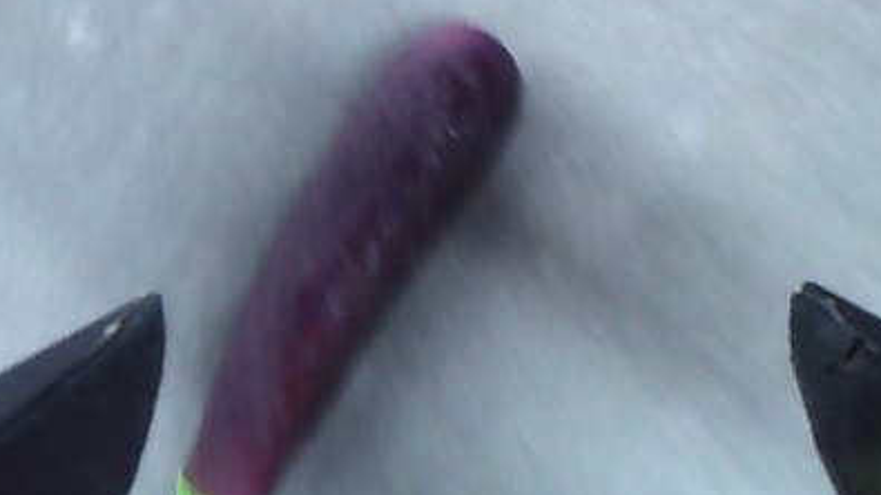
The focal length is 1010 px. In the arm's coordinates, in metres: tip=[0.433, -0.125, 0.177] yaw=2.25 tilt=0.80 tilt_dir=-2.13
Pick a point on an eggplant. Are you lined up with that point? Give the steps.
Eggplant: pixel (422, 137)
Where the gripper would land if lowered vertically: (669, 429)
Offset right in the picture ≈ -0.057 m
Offset up in the picture ≈ 0.076 m
Picture right, in the arm's axes = (cos(yaw), sin(yaw)) = (cos(2.25), sin(2.25)) = (-0.628, 0.778)
Picture up, in the arm's axes = (-sin(yaw), cos(yaw)) = (-0.778, -0.628)
Move = offset right × picture right + offset up × picture up = -0.057 × (-0.628, 0.778) + 0.076 × (-0.778, -0.628) = (-0.023, -0.092) m
Target = tip + move = (0.433, -0.125) + (-0.023, -0.092) = (0.410, -0.217) m
Distance to move = √((-0.023)² + (-0.092)²) = 0.095 m
Lined up (within 0.02 m)? 0.095 ≥ 0.02, so no
